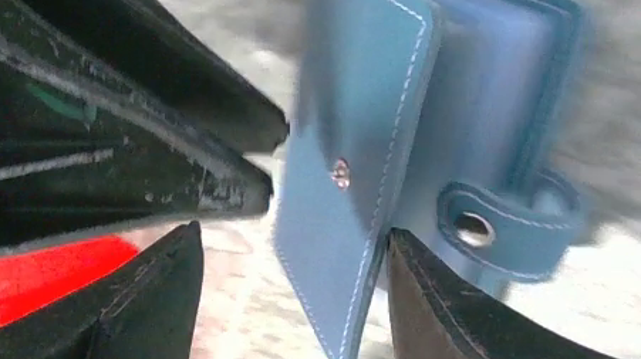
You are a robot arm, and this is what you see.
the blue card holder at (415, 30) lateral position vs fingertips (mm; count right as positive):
+26
